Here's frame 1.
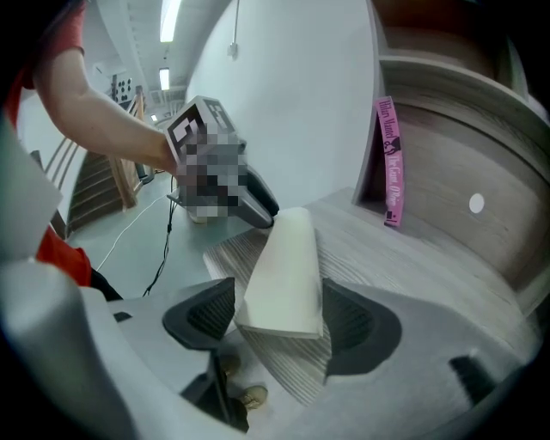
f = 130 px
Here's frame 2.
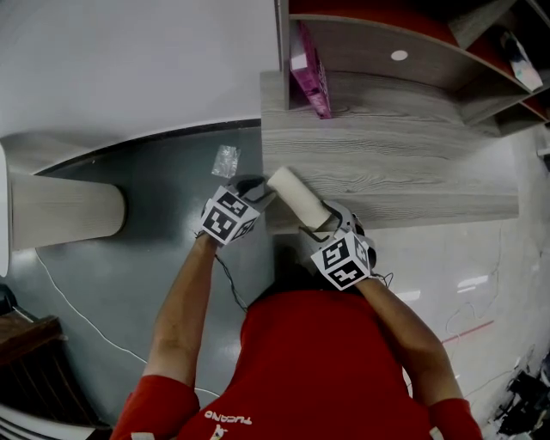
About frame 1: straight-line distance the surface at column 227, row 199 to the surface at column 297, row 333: 155 mm
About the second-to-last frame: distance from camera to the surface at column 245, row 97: 669 mm
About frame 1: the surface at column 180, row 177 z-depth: 139 mm
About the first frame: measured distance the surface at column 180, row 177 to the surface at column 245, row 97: 912 mm
